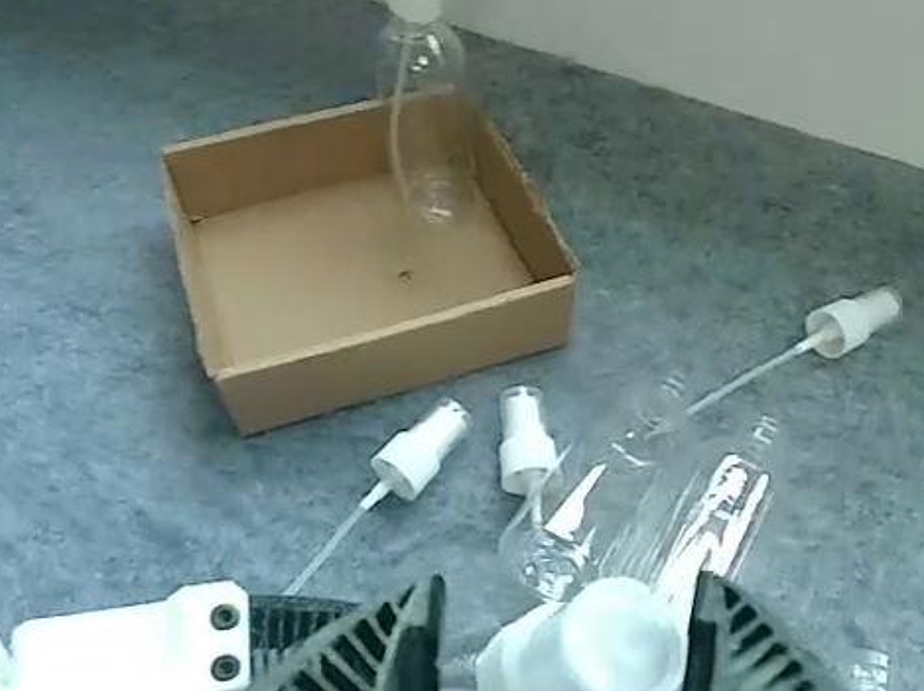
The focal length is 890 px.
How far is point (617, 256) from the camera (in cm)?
43.3
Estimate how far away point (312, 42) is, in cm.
53.8
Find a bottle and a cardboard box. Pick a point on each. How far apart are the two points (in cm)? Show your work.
Bottle: pixel (420, 75), depth ~ 38.9 cm
Cardboard box: pixel (331, 302), depth ~ 41.6 cm
Offset across the image ~ 10.5 cm
Depth offset = 41.6 - 38.9 = 2.7 cm
Straight-line distance = sqrt(offset across the image**2 + depth offset**2) = sqrt(10.5**2 + 2.7**2) = 10.8 cm
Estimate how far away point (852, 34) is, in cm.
43.9
